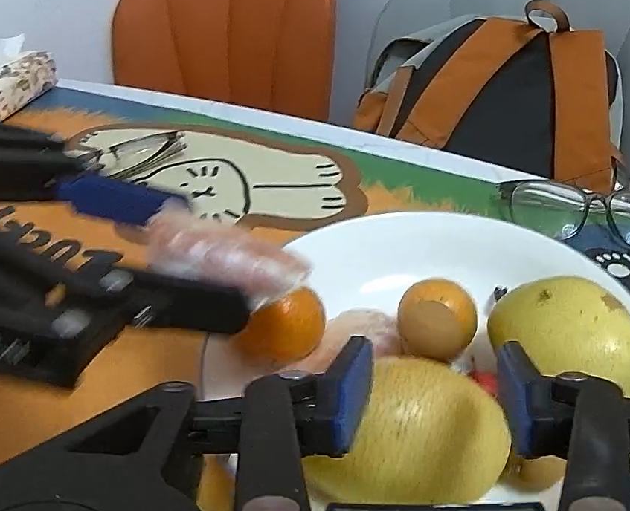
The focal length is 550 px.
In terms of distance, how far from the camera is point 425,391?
0.18 meters

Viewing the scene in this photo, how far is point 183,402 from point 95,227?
13.21 inches

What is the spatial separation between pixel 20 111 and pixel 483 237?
0.60m

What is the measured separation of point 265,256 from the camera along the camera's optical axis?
180 millimetres

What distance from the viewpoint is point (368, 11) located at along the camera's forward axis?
1013 millimetres

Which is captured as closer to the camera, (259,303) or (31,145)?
(259,303)

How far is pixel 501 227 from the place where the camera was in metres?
0.29

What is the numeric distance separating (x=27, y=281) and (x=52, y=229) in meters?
0.30

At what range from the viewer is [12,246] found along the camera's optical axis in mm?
133

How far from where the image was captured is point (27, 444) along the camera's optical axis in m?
0.24

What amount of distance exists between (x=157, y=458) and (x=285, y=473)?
1.9 centimetres

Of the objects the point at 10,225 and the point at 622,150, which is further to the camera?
the point at 622,150

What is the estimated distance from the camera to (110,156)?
0.48 meters

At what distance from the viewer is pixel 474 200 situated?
393 millimetres

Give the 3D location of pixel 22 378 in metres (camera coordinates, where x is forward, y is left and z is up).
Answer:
(0.117, 0.071, -0.029)

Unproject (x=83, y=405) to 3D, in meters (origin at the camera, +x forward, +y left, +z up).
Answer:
(0.262, 0.122, -0.077)

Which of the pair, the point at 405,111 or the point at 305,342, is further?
the point at 405,111
